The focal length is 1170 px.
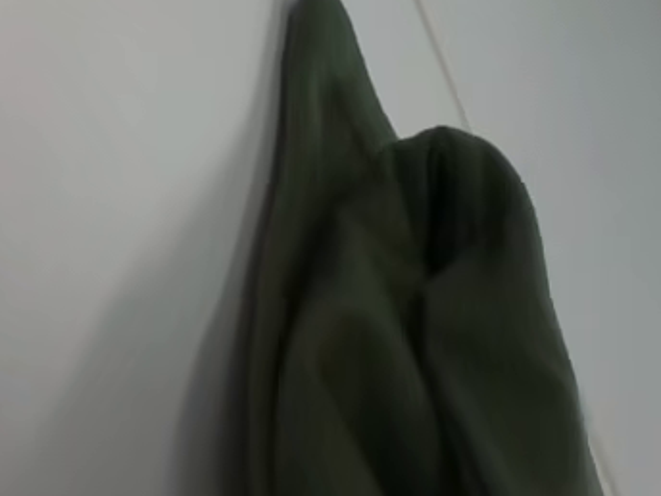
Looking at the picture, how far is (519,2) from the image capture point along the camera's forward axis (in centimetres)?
45.5

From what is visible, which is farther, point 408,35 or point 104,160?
point 408,35

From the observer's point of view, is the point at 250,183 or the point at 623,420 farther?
the point at 623,420

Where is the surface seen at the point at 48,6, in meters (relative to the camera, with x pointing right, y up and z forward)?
(-0.044, 0.038, 0.184)

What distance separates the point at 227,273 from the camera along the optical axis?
22.1 centimetres

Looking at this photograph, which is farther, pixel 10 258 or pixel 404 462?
pixel 404 462

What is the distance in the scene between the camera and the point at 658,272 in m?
0.62

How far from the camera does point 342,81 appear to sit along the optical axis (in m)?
0.27

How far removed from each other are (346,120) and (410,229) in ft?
0.10

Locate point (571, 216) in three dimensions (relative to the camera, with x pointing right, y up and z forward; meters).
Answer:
(0.096, 0.013, 0.474)

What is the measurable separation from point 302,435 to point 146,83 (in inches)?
2.69

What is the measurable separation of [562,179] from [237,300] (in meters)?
0.27

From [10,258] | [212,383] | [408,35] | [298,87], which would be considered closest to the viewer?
[10,258]

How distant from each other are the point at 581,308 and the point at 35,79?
12.62 inches

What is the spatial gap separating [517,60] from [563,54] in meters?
0.08

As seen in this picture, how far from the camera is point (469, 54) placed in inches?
15.19

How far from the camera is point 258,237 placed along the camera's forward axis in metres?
0.23

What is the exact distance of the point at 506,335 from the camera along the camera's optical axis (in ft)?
0.79

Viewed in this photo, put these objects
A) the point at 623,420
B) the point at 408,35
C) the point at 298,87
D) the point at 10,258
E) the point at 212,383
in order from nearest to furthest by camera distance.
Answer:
the point at 10,258, the point at 212,383, the point at 298,87, the point at 408,35, the point at 623,420

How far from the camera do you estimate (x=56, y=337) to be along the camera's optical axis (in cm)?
17.1

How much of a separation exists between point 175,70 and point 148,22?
0.01 meters

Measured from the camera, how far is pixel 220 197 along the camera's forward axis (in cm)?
22.3

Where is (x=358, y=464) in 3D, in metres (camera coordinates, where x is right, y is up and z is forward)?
(0.005, -0.039, 0.208)
